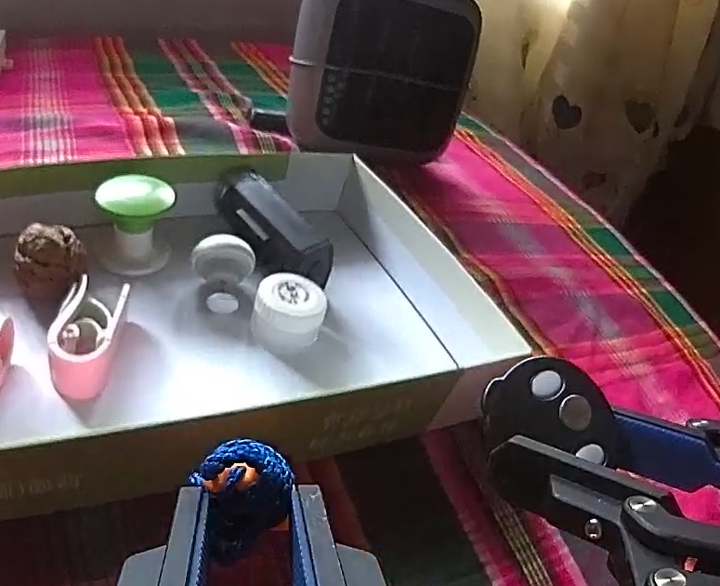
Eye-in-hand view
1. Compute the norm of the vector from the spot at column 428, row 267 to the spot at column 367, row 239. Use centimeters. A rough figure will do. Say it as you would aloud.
five centimetres
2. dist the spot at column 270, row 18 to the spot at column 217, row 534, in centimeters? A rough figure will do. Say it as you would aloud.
sixty-three centimetres
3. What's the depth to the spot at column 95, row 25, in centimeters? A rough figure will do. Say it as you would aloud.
fifty-one centimetres
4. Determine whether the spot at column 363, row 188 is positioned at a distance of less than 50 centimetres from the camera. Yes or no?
yes
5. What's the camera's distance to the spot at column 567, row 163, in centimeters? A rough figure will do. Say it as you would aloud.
eighty-one centimetres
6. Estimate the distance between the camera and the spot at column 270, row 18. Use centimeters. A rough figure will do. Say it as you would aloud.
sixty-one centimetres
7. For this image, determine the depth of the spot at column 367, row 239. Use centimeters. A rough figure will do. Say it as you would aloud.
twenty-nine centimetres
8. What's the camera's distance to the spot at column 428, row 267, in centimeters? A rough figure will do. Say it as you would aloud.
twenty-five centimetres
